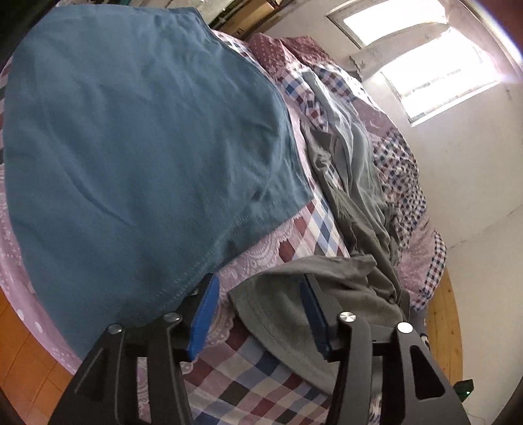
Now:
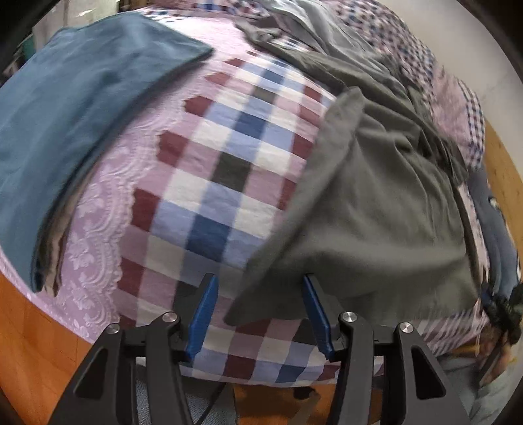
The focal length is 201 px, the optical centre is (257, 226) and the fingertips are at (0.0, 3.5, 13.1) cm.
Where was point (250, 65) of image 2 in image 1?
[316, 213]
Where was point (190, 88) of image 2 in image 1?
[285, 229]
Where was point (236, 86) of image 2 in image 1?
[308, 239]
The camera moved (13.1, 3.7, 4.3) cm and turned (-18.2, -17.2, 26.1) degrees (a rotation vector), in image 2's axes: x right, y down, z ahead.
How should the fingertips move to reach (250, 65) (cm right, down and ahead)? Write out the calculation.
Same point in image 1: (316, 213)
Lens distortion: significant, but it mostly cancels in the depth
Corrected for the turn = (316, 213) rotated by (18.2, 17.2, -26.1) degrees = (367, 91)
Shift in x = 367 - 250 = 117 px
Pixels from centre = 367 - 257 = 110 px
Depth = (focal length * move right - pixels from centre * move ahead) / shift = (201 * 13.1 - 110 * 4.3) / 117 = (2633.1 - 473) / 117 = 2160.1 / 117 = 18.5 cm
Right of the camera ≈ -0.9 cm
Down from the camera ≈ -19.4 cm
From the fingertips = (right, down, depth) - fingertips = (-0.9, -19.4, 18.5) - (0.0, 3.5, 13.1) = (-0.9, -22.9, 5.4) cm
Is that point where the fingertips would close? no
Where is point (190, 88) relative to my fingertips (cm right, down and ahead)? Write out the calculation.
Same point in image 1: (285, 229)
Lens distortion: too large to triangulate
Depth by eye ≈ 14.1 cm
Right of the camera ≈ -6.0 cm
Down from the camera ≈ -12.3 cm
From the fingertips = (right, down, depth) - fingertips = (-6.0, -12.3, 14.1) - (0.0, 3.5, 13.1) = (-6.0, -15.8, 1.0) cm
Is that point where the fingertips would close? no
